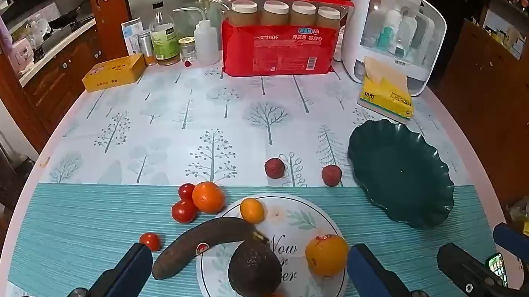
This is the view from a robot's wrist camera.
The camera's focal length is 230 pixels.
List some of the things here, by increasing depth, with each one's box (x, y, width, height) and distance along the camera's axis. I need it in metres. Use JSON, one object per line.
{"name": "orange fruit", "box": [305, 234, 43, 43], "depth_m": 0.245}
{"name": "brown banana", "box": [152, 217, 116, 63], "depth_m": 0.272}
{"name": "red tomato", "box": [139, 232, 22, 20], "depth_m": 0.279}
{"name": "orange fruit", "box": [192, 182, 33, 32], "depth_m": 0.300}
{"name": "red tomato", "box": [171, 200, 27, 24], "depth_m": 0.301}
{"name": "orange fruit", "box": [240, 198, 25, 26], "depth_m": 0.302}
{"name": "red tomato", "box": [178, 183, 17, 17], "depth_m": 0.321}
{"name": "dark green scalloped plate", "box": [348, 120, 107, 108], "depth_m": 0.355}
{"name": "yellow tissue pack", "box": [358, 57, 56, 66], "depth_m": 0.426}
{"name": "yellow cardboard box", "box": [82, 54, 64, 38], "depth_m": 0.513}
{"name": "clear bottle green label", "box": [151, 26, 28, 34], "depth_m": 0.530}

